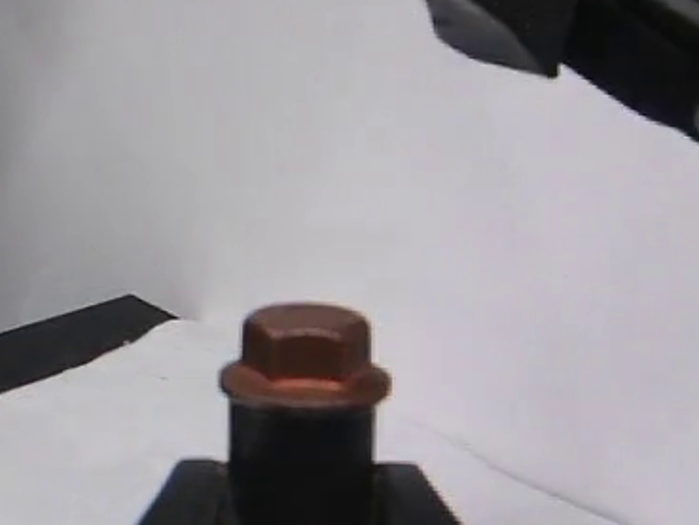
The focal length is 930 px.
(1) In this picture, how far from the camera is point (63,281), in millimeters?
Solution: Roughly 883 millimeters
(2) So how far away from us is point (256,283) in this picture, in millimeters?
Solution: Roughly 780 millimeters
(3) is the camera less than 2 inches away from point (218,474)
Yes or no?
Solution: No
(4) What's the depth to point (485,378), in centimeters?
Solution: Roughly 71 centimeters
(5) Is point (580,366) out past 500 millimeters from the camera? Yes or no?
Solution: Yes
